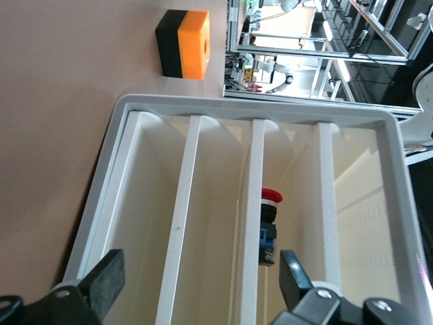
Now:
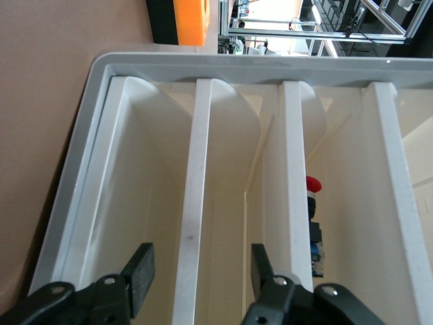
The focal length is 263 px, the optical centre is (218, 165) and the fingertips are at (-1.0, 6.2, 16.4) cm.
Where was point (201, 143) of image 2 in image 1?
[189, 163]
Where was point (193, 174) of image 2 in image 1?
[182, 185]
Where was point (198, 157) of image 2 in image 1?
[187, 172]
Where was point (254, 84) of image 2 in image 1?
[233, 120]
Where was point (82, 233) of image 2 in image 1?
[101, 236]
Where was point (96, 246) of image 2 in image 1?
[110, 243]
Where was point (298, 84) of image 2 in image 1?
[263, 122]
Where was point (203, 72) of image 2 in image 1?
[195, 110]
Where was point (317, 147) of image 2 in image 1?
[289, 167]
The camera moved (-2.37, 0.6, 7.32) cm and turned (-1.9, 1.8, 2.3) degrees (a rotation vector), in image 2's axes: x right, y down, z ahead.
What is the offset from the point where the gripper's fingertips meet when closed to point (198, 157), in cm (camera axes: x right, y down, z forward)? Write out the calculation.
Match in image 1: (187, 172)
Lens distortion: small
Without the rotation = (187, 172) rotated by (1.9, -1.8, -2.3) degrees = (179, 165)
Disparity in x = 179 - 198 = -19 px
Pixels from centre = 179 - 218 = -39 px
Depth = (focal length * move right - pixels from centre * move ahead) / disparity = (263 * (-2.37) - (-39) * 7.32) / (-19) = (-623.31 - (-285.48)) / (-19) = -337.83 / (-19) = 17.8 cm
Right of the camera = (x - centre x) * depth / focal length = (198 - 218) * 17.8 / 263 = -1.4 cm
Down from the camera = (y - centre y) * depth / focal length = (157 - 165) * 17.8 / 263 = -0.5 cm
From the fingertips = (right, down, depth) - fingertips = (-1.4, -0.5, 17.8) - (-1.0, 6.2, 16.4) = (-0.4, -6.7, 1.4) cm
Between the fingers? no
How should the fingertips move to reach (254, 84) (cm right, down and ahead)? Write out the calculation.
Match in image 1: (233, 120)
Lens distortion: small
Without the rotation = (233, 120) rotated by (1.9, -1.8, -2.3) degrees = (223, 111)
Disparity in x = 223 - 254 = -31 px
Pixels from centre = 223 - 218 = 5 px
Depth = (focal length * move right - pixels from centre * move ahead) / disparity = (263 * (-2.37) - 5 * 7.32) / (-31) = (-623.31 - 36.6) / (-31) = -659.91 / (-31) = 21.3 cm
Right of the camera = (x - centre x) * depth / focal length = (254 - 218) * 21.3 / 263 = 2.9 cm
Down from the camera = (y - centre y) * depth / focal length = (84 - 165) * 21.3 / 263 = -6.6 cm
From the fingertips = (right, down, depth) - fingertips = (2.9, -6.6, 21.3) - (-1.0, 6.2, 16.4) = (3.9, -12.8, 4.9) cm
Between the fingers? no
